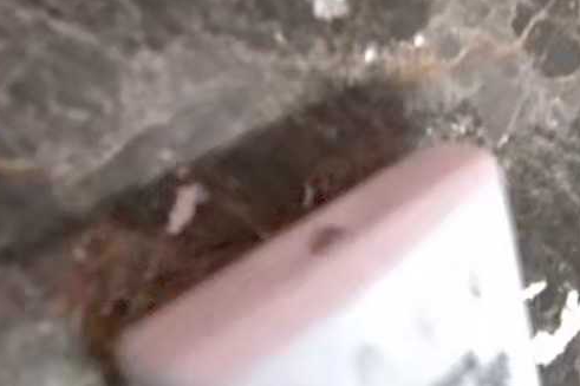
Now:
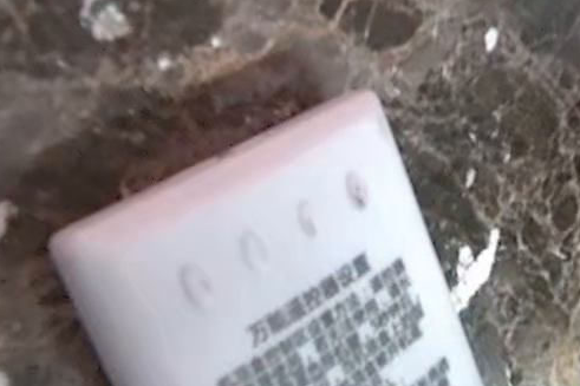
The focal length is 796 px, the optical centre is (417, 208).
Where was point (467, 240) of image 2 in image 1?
[576, 284]
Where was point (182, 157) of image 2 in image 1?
[364, 163]
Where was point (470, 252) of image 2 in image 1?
[576, 295]
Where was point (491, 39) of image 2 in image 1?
out of view
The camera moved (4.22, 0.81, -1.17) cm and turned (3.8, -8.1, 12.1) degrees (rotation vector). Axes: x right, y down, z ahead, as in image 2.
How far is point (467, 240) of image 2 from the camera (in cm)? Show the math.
In image 1: (576, 284)
Lens distortion: small
With the camera's turn undone = (576, 284) rotated by (-3.8, 8.1, -12.1) degrees = (717, 293)
Parallax in x = 717 − 467 = 250 px
Pixels from centre = 717 − 417 = 300 px
Depth = (focal length × move right − pixels from centre × move ahead) / parallax = (796 × 4.22 − 300 × (-1.17)) / 250 = (3359.12 − (-351)) / 250 = 3710.12 / 250 = 14.8 cm
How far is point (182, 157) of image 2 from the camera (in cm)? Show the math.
In image 1: (364, 163)
Lens distortion: small
With the camera's turn undone = (364, 163) rotated by (-3.8, 8.1, -12.1) degrees = (473, 216)
Parallax in x = 473 − 182 = 291 px
Pixels from centre = 473 − 417 = 56 px
Depth = (focal length × move right − pixels from centre × move ahead) / parallax = (796 × 4.22 − 56 × (-1.17)) / 291 = (3359.12 − (-65.52)) / 291 = 3424.64 / 291 = 11.8 cm
